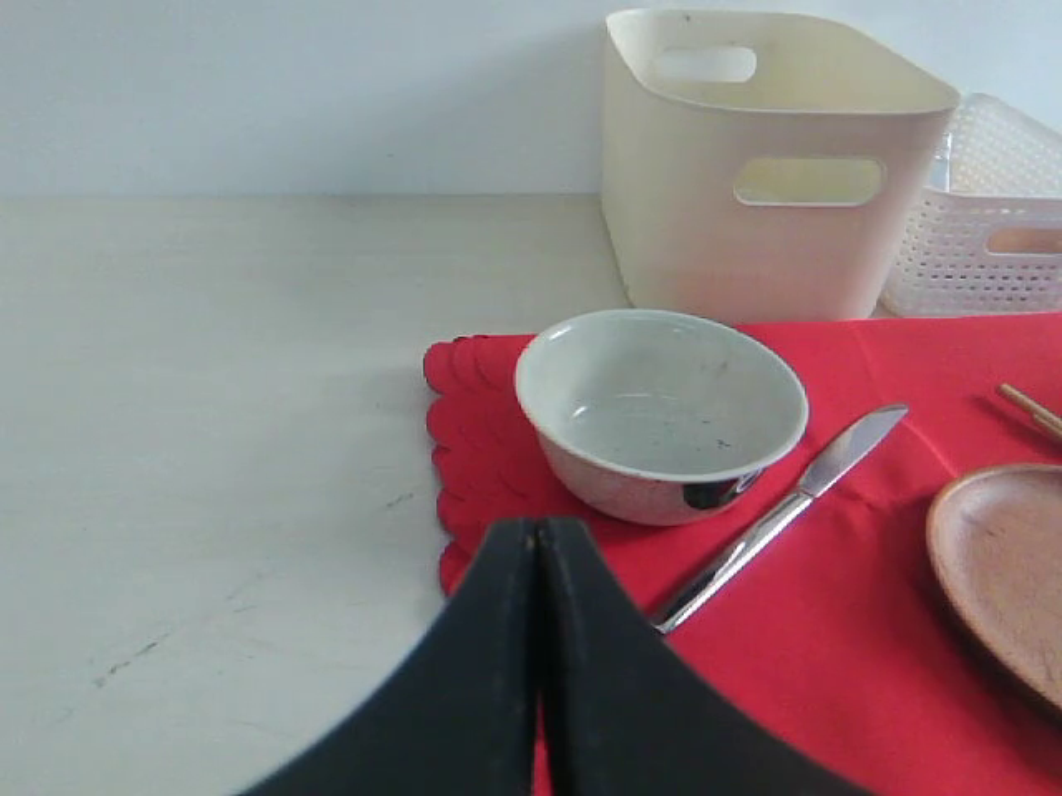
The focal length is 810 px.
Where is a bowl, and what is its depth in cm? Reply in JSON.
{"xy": [661, 410], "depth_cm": 40.4}
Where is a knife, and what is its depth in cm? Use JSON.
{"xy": [860, 438], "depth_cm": 39.7}
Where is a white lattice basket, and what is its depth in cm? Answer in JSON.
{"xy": [983, 239], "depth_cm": 47.7}
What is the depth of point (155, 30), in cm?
55.7
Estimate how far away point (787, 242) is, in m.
0.437
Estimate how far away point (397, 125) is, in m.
0.611
